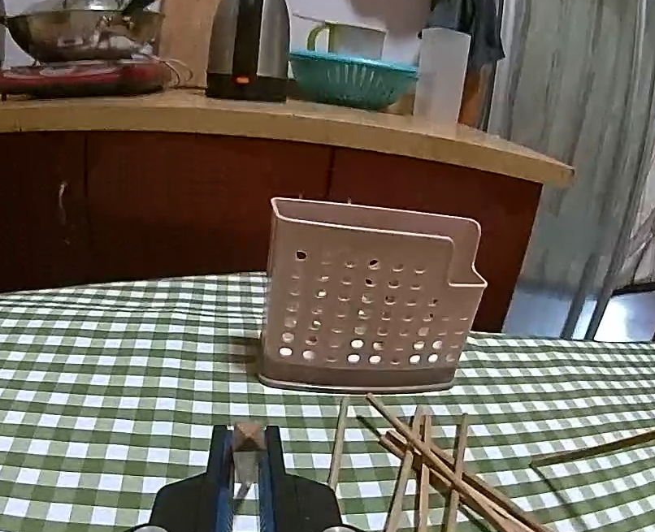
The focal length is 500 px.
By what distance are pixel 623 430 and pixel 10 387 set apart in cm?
57.2

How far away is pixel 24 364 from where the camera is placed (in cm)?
37.2

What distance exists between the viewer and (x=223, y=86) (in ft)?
2.691

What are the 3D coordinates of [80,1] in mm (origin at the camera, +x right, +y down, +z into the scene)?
(-406, -480, 712)

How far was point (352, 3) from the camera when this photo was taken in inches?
45.47

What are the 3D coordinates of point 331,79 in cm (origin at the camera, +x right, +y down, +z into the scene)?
(1.7, -38.0, 97.3)

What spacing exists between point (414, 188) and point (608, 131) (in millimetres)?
1344

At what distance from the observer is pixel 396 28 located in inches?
46.93

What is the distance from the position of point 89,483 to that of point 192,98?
2.253 ft

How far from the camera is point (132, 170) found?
0.691 m

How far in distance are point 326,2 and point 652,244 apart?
67.66 inches

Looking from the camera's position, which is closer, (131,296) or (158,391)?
(158,391)

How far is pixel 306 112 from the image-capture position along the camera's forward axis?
0.756 m

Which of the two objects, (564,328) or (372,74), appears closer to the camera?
(372,74)

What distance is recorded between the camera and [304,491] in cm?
9.0

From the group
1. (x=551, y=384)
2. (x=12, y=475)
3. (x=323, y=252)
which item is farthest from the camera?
(x=551, y=384)

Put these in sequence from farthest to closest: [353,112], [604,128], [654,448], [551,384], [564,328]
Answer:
[564,328] > [604,128] > [353,112] > [551,384] > [654,448]

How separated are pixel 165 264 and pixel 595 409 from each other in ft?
2.074

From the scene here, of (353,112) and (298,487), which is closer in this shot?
(298,487)

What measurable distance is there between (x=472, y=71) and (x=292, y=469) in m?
1.138

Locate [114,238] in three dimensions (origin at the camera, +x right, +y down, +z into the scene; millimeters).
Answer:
(-326, -48, 724)

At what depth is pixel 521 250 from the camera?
0.839 m

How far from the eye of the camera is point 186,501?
8.0 centimetres
